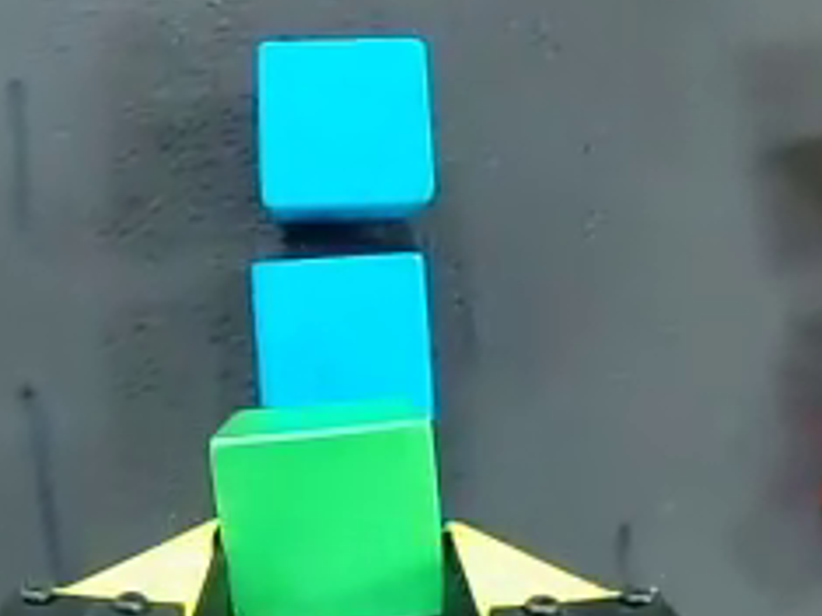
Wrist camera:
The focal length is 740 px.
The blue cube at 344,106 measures 0.030m across.
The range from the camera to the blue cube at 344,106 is 0.127m.
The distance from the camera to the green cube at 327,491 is 0.098m.
